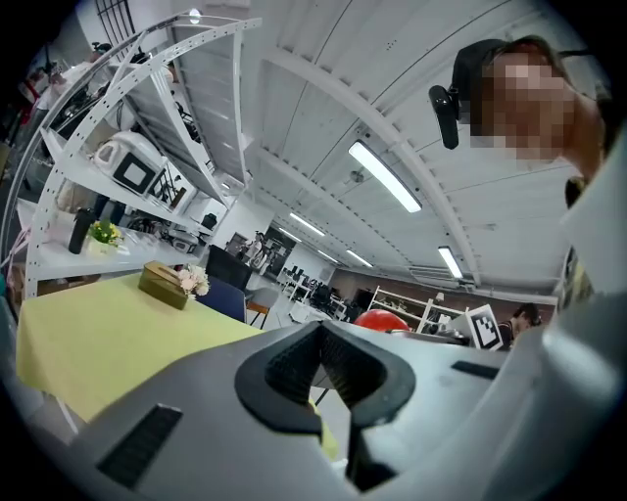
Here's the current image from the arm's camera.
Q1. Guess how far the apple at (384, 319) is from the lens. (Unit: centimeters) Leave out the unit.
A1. 16.1

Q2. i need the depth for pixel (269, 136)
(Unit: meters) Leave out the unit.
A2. 2.267

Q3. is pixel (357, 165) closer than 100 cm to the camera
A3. No.

